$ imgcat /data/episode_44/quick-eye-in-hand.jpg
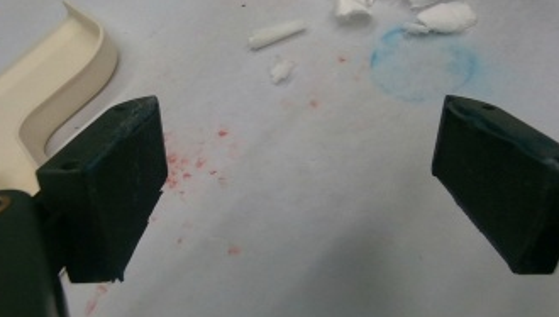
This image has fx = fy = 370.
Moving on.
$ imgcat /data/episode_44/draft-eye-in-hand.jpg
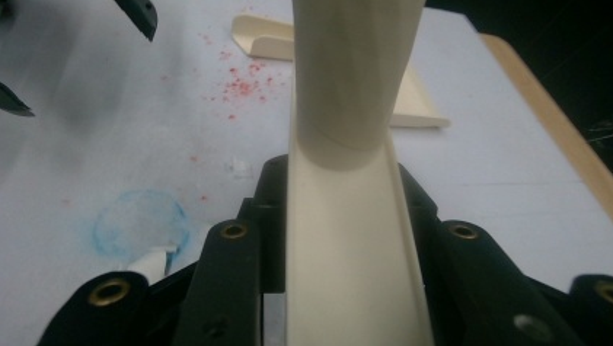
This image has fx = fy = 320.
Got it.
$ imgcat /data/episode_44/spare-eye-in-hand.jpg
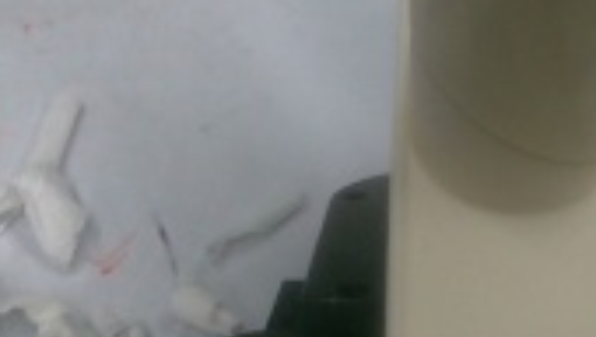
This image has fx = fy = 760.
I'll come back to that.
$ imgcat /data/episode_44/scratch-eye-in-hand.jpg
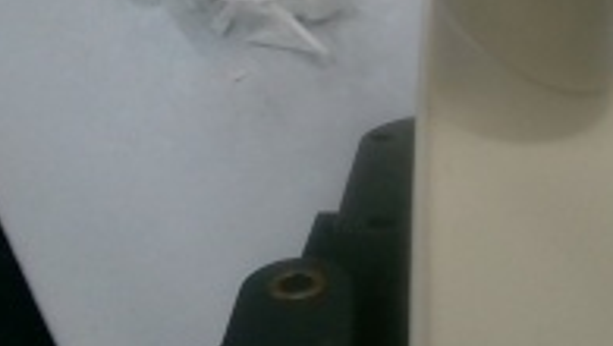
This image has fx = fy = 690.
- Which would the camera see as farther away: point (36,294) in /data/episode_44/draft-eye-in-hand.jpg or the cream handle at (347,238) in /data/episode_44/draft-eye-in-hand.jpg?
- Point (36,294) in /data/episode_44/draft-eye-in-hand.jpg is further away.
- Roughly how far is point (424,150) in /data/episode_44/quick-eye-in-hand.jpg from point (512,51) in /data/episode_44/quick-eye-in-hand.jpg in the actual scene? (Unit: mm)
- About 63 mm apart.
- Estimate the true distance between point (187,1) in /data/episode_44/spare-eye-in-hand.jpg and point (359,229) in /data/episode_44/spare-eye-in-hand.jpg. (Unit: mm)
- The distance is about 138 mm.
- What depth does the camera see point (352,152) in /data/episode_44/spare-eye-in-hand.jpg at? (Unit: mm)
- Depth: 193 mm.
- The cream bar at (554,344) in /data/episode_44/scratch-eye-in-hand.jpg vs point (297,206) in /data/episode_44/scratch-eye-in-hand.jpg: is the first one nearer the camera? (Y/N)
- Y
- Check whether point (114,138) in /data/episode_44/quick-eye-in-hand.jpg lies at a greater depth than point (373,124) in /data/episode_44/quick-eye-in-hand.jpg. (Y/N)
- N
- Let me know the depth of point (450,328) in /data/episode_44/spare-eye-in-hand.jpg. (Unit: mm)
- About 77 mm from the camera.
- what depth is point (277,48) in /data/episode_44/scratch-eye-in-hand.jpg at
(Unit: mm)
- 238 mm from the camera.
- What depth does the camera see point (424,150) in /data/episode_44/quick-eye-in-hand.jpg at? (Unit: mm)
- Estimated at 145 mm.
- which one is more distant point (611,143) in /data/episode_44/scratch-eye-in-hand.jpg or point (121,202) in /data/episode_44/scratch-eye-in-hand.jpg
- That would be point (121,202) in /data/episode_44/scratch-eye-in-hand.jpg.
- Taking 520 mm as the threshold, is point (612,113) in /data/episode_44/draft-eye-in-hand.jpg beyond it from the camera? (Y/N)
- Y
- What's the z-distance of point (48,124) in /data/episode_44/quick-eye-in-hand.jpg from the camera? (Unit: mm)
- The camera is 203 mm from point (48,124) in /data/episode_44/quick-eye-in-hand.jpg.
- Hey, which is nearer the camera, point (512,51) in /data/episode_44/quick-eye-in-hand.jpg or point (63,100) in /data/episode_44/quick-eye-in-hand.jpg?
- I'd say point (512,51) in /data/episode_44/quick-eye-in-hand.jpg.
